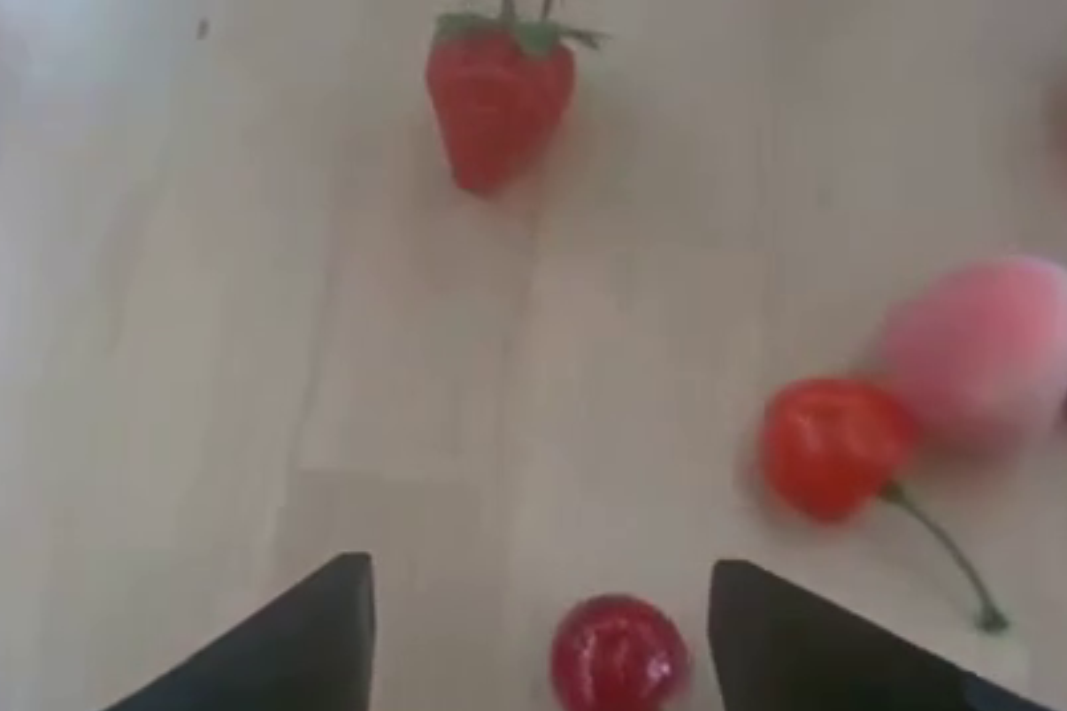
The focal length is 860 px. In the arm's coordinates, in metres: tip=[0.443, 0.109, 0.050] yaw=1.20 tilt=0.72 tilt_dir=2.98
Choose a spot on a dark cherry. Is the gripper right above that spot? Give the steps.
Dark cherry: at (619, 659)
Spot straight below the gripper: (570, 654)
Offset right in the picture ≈ 0.009 m
Offset up in the picture ≈ -0.001 m
Picture right, in the arm's axes = (cos(yaw), sin(yaw)) = (cos(1.20), sin(1.20)) = (0.362, 0.932)
Picture up, in the arm's axes = (-sin(yaw), cos(yaw)) = (-0.932, 0.362)
Move = offset right × picture right + offset up × picture up = 0.009 × (0.362, 0.932) + (-0.001) × (-0.932, 0.362) = (0.004, 0.008) m
New position = tip + move = (0.443, 0.109) + (0.004, 0.008) = (0.447, 0.117) m
Length of the move = √(0.004² + 0.008²) = 0.009 m
Lined up (within 0.02 m)? 0.009 < 0.02, so yes
